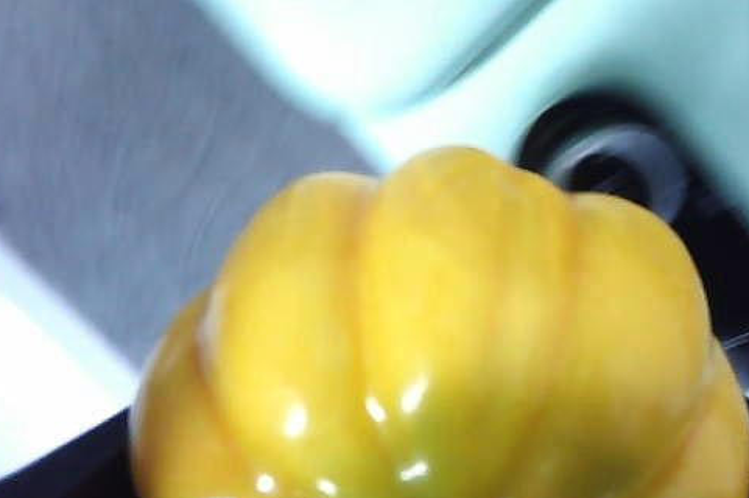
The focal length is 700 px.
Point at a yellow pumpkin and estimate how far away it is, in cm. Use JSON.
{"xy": [447, 355], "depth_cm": 7.0}
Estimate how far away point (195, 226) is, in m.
0.27
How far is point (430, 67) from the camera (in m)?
0.17
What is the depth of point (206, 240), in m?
0.27
